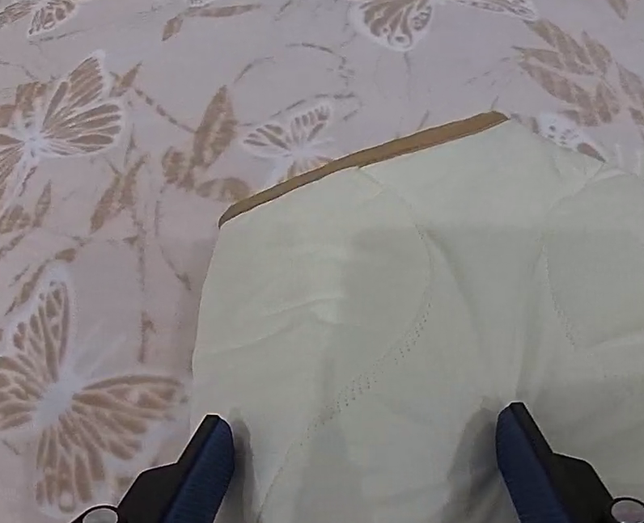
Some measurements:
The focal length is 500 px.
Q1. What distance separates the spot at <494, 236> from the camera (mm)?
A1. Roughly 138 millimeters from the viewpoint.

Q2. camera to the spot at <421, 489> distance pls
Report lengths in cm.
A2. Roughly 10.9 centimeters.

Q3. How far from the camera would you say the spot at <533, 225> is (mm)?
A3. About 139 millimeters from the camera.

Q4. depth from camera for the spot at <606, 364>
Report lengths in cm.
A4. 11.7 centimeters or so.

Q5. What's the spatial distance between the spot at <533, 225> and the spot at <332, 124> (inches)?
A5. Best guess: 5.4 inches.

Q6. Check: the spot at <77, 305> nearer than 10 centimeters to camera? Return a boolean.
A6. False

